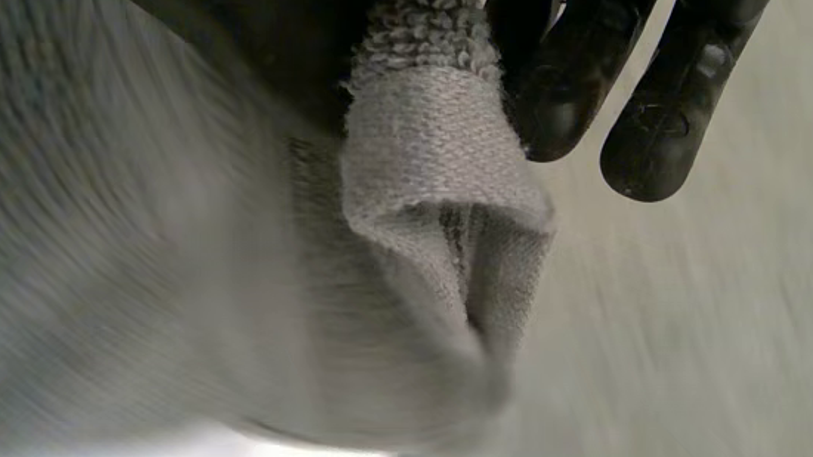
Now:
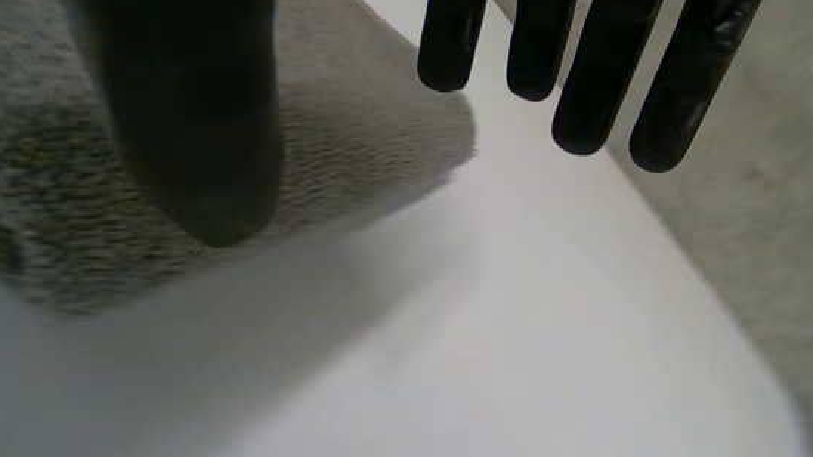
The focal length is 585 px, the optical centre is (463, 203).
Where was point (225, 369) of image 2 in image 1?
out of view
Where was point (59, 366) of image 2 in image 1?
out of view
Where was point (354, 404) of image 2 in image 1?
out of view
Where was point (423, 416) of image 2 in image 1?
out of view
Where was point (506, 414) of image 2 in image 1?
out of view
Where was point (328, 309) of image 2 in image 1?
out of view
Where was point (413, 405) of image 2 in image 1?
out of view
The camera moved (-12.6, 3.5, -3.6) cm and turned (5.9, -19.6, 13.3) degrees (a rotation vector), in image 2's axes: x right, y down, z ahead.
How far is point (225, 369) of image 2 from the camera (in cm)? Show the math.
Match in image 1: out of view, so can't triangulate
Depth by eye ≈ 17.3 cm
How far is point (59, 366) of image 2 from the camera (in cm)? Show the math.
Match in image 1: out of view, so can't triangulate
Depth by eye ≈ 14.2 cm
